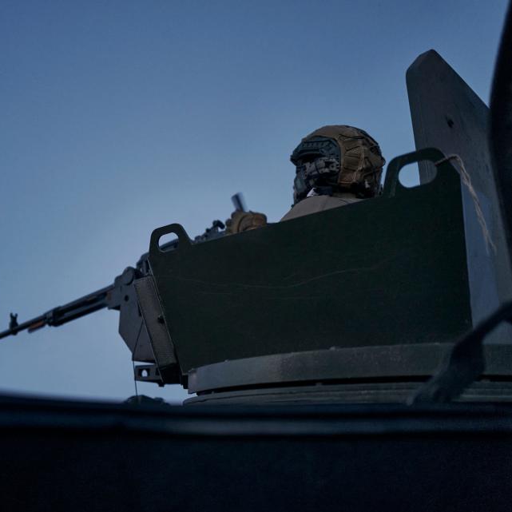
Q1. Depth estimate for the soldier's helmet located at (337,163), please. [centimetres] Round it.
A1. 242 cm.

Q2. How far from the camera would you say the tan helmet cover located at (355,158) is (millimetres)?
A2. 2422 mm.

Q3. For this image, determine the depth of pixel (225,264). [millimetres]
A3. 2001 mm.

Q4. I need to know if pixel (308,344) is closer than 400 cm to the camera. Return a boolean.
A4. True

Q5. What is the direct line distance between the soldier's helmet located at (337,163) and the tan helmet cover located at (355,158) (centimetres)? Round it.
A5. 6 cm.

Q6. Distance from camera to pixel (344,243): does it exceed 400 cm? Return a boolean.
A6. False

